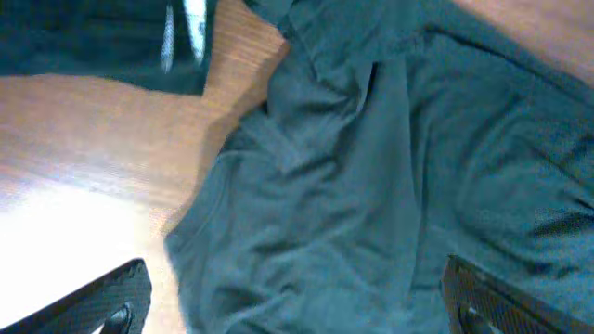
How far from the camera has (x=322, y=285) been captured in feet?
1.156

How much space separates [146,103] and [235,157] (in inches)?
4.01

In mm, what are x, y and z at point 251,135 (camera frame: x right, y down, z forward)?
(-48, -33, 312)

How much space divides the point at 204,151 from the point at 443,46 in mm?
269

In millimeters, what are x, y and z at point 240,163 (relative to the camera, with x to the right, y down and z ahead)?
(-60, -4, 317)

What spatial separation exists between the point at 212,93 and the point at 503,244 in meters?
0.375

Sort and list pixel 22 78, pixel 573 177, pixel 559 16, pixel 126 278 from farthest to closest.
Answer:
pixel 573 177 → pixel 559 16 → pixel 22 78 → pixel 126 278

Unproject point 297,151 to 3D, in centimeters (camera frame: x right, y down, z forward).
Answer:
(-0.1, -1.7, 32.0)

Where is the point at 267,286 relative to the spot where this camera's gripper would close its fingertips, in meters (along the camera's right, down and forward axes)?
(-0.034, 0.103, 0.252)

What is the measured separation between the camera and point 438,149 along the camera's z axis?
1.087 ft

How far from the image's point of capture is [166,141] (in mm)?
307

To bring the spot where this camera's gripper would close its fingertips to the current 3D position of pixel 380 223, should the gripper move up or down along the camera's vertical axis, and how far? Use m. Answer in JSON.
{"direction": "down", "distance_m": 0.029}

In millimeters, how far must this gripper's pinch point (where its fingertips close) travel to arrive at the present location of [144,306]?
48

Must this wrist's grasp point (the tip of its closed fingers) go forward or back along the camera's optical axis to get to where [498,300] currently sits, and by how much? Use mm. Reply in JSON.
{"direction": "back", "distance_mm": 26}

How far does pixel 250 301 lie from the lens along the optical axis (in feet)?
1.144

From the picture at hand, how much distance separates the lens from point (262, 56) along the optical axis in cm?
29.8

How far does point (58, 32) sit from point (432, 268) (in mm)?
429

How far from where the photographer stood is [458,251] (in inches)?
14.05

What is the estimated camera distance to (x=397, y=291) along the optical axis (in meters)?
0.361

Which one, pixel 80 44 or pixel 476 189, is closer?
pixel 80 44

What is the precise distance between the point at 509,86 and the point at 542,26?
67 millimetres

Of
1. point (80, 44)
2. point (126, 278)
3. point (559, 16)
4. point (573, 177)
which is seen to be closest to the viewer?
point (126, 278)

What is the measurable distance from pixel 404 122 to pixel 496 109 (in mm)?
105

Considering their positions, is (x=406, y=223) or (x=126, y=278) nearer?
(x=126, y=278)

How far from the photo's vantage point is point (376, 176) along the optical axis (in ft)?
1.088

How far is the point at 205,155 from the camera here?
1.026ft

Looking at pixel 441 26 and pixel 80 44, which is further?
pixel 441 26
